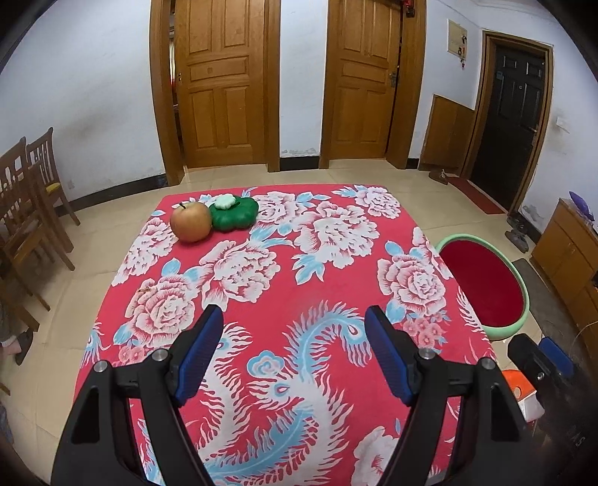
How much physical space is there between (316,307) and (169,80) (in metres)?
2.025

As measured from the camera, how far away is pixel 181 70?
1.355m

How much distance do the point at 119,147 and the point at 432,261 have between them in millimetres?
2169

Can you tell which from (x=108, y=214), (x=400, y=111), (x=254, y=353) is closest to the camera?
(x=254, y=353)

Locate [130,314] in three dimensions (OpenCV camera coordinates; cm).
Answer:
(-22.5, 9.2, 24.3)

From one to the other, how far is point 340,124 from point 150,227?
2.064 m

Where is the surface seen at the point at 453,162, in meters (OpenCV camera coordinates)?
(1.891, -1.027, 2.158)

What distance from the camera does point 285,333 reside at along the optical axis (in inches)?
9.68

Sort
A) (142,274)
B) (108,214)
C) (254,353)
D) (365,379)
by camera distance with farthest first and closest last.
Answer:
(108,214), (142,274), (254,353), (365,379)

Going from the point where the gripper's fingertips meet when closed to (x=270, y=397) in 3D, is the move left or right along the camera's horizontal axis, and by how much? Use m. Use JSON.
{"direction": "left", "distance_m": 0.025}

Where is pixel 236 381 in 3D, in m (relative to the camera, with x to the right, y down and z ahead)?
(-0.060, 0.136, 0.199)

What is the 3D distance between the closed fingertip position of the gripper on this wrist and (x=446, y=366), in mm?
88

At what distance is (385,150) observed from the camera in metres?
2.267

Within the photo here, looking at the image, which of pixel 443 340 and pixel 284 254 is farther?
pixel 284 254

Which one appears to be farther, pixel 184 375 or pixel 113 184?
pixel 113 184

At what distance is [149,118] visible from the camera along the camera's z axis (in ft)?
4.290

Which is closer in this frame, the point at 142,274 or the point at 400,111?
the point at 142,274

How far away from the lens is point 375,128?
2080 mm

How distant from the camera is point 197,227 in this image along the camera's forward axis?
1.099 ft

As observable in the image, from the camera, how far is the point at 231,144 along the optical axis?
6.214 ft

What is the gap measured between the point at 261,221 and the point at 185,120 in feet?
6.349

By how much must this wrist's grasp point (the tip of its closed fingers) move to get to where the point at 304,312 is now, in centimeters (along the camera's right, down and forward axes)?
(1.0, 4.4, 13.8)

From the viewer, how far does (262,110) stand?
5.510 ft

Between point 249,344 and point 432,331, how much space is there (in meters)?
0.224

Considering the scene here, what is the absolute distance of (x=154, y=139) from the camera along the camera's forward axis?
1.439 meters

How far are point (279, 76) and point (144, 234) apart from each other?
1615 millimetres

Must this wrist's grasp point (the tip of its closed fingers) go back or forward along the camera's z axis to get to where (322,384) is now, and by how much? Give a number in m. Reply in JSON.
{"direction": "forward", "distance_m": 0.070}
